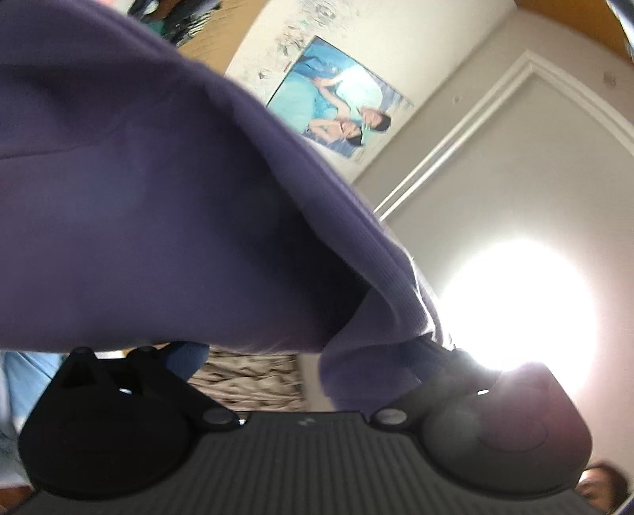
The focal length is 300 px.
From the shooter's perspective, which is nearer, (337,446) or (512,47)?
(337,446)

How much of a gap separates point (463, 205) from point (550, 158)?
76.3 centimetres

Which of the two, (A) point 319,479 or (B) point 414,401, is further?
(B) point 414,401

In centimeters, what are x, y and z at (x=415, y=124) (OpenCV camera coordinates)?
(86.5, -115.0, 218.8)

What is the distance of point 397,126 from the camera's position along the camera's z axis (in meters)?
2.26

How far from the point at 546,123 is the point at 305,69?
1717 millimetres

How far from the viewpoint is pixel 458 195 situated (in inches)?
77.13

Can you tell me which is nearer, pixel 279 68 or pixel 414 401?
pixel 414 401

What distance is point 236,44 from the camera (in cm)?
134.9

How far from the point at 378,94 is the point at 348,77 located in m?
0.29

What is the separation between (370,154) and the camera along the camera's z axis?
8.161ft

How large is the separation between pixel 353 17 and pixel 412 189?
4.729 ft

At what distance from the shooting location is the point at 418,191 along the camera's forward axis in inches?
89.36

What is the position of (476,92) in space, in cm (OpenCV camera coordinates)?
(123.8, -127.2, 170.7)

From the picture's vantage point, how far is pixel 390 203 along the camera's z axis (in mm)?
2441

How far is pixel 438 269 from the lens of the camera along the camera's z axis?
206.0cm

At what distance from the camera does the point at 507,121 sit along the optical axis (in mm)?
1614
